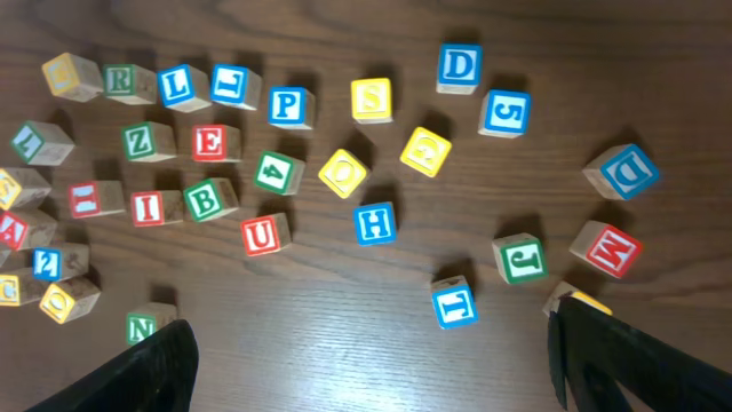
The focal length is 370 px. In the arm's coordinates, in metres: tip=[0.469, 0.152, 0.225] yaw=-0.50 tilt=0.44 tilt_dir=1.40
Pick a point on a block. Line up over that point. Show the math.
Block: at (428, 148)
Where the gripper would land: (404, 242)
Error right in the picture ≈ 0.019 m
Error up in the picture ≈ 0.075 m
Picture right, in the arm's axes = (cos(yaw), sin(yaw)) = (cos(-0.50), sin(-0.50)) = (0.878, -0.479)
Picture up, in the arm's axes = (-sin(yaw), cos(yaw)) = (0.479, 0.878)
Move = error right × picture right + error up × picture up = 0.019 × (0.878, -0.479) + 0.075 × (0.479, 0.878) = (0.053, 0.057) m
Target = tip + move = (0.469, 0.152) + (0.053, 0.057) = (0.522, 0.209) m
Distance to move = √(0.053² + 0.057²) = 0.078 m
Lined up already (within 0.02 m)? 0.078 ≥ 0.02, so no
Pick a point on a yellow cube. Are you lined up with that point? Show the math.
Yellow cube: at (344, 172)
Where the gripper would land: (404, 242)
Error right in the picture ≈ -0.046 m
Error up in the picture ≈ 0.058 m
Picture right, in the arm's axes = (cos(yaw), sin(yaw)) = (cos(-0.50), sin(-0.50)) = (0.878, -0.479)
Picture up, in the arm's axes = (-sin(yaw), cos(yaw)) = (0.479, 0.878)
Move = error right × picture right + error up × picture up = -0.046 × (0.878, -0.479) + 0.058 × (0.479, 0.878) = (-0.013, 0.073) m
Target = tip + move = (0.469, 0.152) + (-0.013, 0.073) = (0.456, 0.225) m
Distance to move = √((-0.013)² + 0.073²) = 0.074 m
Lined up (within 0.02 m)? 0.074 ≥ 0.02, so no
